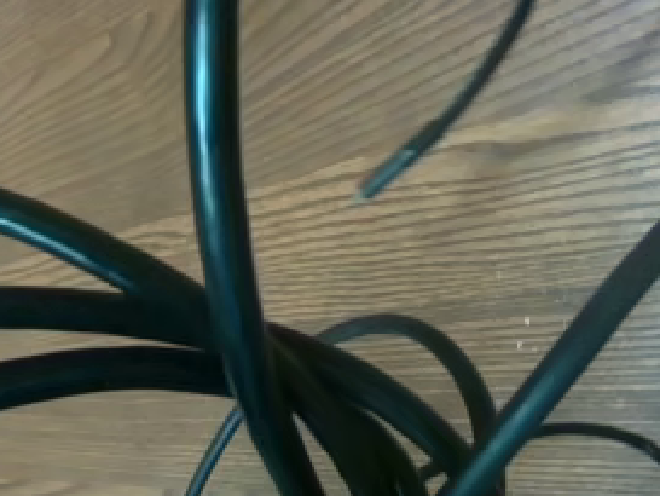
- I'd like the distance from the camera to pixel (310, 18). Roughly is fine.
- 397 millimetres
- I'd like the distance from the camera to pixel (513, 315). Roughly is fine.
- 341 millimetres
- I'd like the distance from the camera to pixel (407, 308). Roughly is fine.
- 371 millimetres
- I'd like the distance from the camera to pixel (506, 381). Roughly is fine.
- 343 millimetres
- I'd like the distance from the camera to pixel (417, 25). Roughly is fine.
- 364 millimetres
